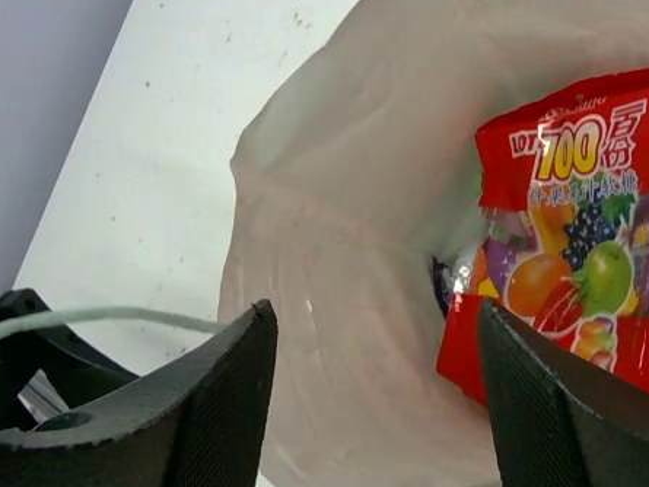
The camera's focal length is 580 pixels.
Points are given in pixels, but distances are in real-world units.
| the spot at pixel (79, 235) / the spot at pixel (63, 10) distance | 11.6 in |
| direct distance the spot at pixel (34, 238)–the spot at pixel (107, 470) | 30.9 in |
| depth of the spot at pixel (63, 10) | 29.8 in |
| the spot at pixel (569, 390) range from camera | 3.1 in |
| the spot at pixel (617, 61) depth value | 9.5 in |
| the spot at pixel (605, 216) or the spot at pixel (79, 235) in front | The spot at pixel (605, 216) |
